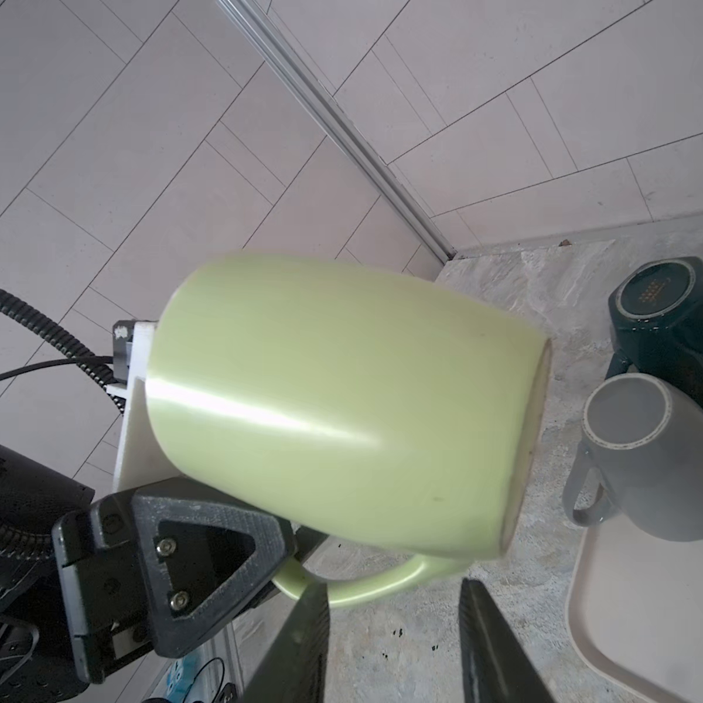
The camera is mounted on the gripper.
**Question:** Tell me whether the handle at pixel (340, 591) is left or right of the end effector.
Options: left | right
**Answer:** left

**Question:** What's the left-right separation from the fingertips to the mug at pixel (652, 445)?
Options: left 14.9 centimeters | right 14.9 centimeters
**Answer:** right 14.9 centimeters

**Question:** Would a 0.7 centimeters advance of the TCP along its approach vector fall short of the handle at pixel (340, 591)?
Options: Yes | No
**Answer:** Yes

**Question:** how far do I still have to push forward to be even with the mug at pixel (652, 445)
Options: 19.6 centimeters | 30.4 centimeters | 12.7 centimeters | 8.2 centimeters
**Answer:** 12.7 centimeters

